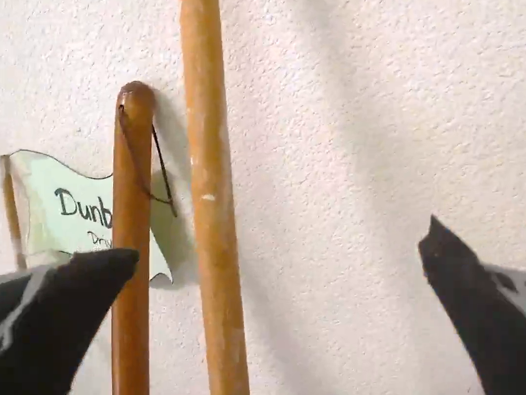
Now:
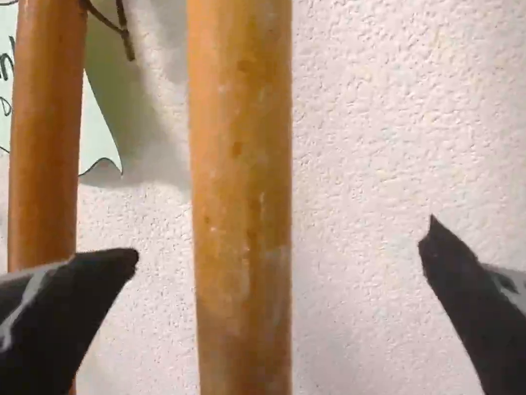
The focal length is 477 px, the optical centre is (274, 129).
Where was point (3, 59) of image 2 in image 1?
[93, 209]
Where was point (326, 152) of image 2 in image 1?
[294, 266]
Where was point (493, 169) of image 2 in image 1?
[388, 275]
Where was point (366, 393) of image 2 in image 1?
out of view
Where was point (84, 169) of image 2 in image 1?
[147, 279]
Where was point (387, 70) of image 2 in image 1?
[319, 221]
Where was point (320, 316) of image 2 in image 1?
[307, 373]
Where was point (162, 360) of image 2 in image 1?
out of view
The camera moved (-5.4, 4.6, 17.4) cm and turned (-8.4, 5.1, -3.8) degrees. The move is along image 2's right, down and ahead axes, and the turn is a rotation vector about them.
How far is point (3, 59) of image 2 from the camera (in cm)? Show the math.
In image 1: (93, 209)
Lens distortion: too large to triangulate
Depth by eye ≈ 31.9 cm
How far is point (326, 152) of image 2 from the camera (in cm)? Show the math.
In image 1: (294, 266)
Lens distortion: small
Without the rotation = (294, 266) rotated by (8.4, -5.1, 3.8) degrees = (245, 193)
Disparity in x = 245 - 326 = -81 px
Pixels from centre = 245 - 274 = -29 px
Depth = (focal length × move right - pixels from centre × move ahead) / disparity = (477 × (-5.4) - (-29) × 17.4) / (-81) = (-2575.8 - (-504.6)) / (-81) = -2071.2 / (-81) = 25.6 cm
